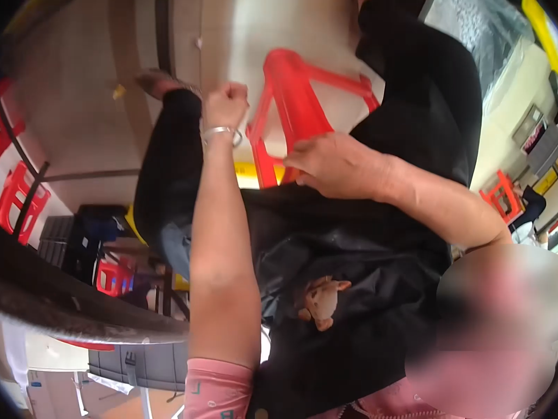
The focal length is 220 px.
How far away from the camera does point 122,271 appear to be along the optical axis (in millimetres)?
1894

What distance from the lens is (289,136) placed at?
433 mm

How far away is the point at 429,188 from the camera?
0.18m

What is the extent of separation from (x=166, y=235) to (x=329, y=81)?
56.0 cm

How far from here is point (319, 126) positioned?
40.4 cm

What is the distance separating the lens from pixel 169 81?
0.42 m

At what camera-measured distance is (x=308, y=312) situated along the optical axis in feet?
0.76

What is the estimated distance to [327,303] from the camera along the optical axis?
20.9 centimetres

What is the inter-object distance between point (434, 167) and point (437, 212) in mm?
50

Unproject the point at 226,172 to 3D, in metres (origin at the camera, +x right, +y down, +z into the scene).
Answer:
(-0.071, -0.051, 0.282)

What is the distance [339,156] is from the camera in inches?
8.45

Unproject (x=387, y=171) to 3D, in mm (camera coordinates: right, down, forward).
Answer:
(110, -38, 196)

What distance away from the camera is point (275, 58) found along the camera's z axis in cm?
52.0

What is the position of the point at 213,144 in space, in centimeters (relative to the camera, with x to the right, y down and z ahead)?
(-9.2, -9.1, 28.3)

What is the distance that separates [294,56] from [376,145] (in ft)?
1.49
